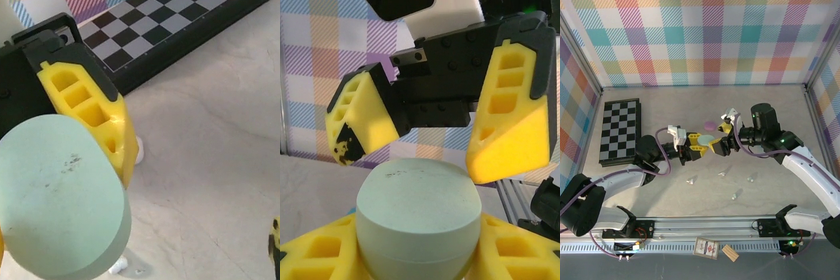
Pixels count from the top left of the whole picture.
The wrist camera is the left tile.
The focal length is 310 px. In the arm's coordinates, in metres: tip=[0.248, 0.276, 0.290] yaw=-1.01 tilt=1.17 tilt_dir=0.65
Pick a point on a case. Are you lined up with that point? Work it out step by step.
Case: pixel (55, 195)
Where the gripper would land if it went straight down: (135, 234)
Offset right in the picture ≈ -0.023 m
Offset up in the picture ≈ 0.010 m
Picture right, in the arm's axes = (cos(yaw), sin(yaw)) = (cos(-1.01), sin(-1.01)) = (0.532, -0.847)
Picture up, in the arm's axes = (-sin(yaw), cos(yaw)) = (0.847, 0.532)
Move = offset right × picture right + offset up × picture up = -0.023 × (0.532, -0.847) + 0.010 × (0.847, 0.532) = (-0.004, 0.025) m
Target = tip + move = (0.248, 0.276) + (-0.004, 0.025) = (0.244, 0.301) m
Distance to move = √((-0.004)² + 0.025²) = 0.025 m
Lined up (within 0.02 m)? 0.025 ≥ 0.02, so no
